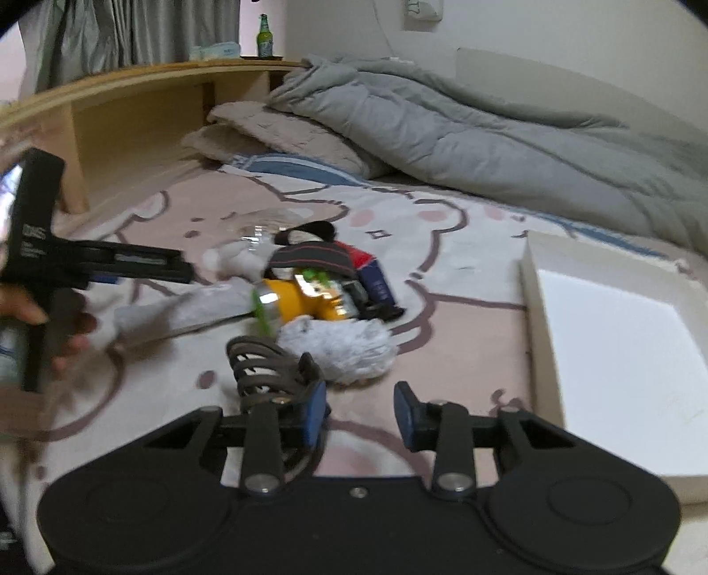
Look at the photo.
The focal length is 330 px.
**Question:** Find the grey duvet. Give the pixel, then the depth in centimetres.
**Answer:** (463, 128), 69.9 centimetres

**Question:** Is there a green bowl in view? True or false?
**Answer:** false

